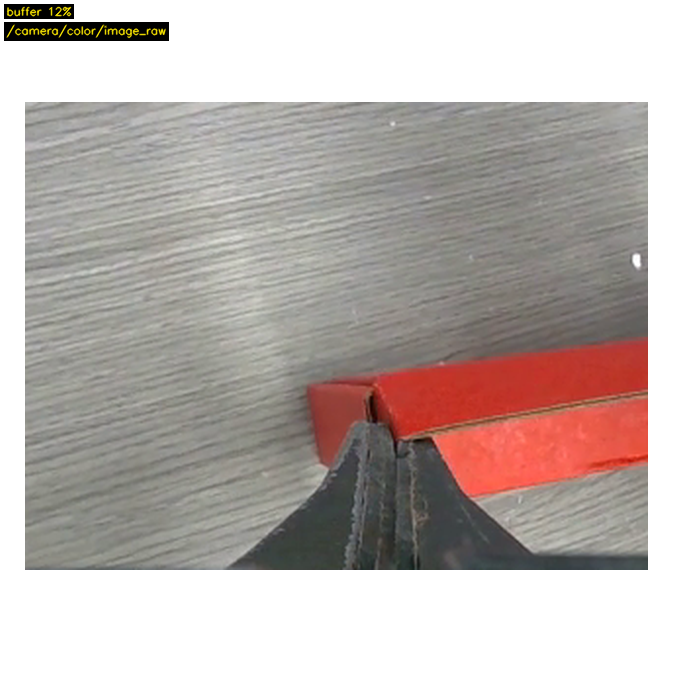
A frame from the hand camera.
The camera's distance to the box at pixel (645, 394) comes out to 0.15 m.
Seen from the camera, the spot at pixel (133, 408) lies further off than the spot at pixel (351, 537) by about 0.13 m.
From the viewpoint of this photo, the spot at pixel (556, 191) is 0.25 m away.
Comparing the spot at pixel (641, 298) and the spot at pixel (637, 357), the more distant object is the spot at pixel (641, 298).
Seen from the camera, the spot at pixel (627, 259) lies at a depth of 0.26 m.
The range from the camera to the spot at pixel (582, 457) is 0.17 m.
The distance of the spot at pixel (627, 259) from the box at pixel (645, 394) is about 0.12 m.
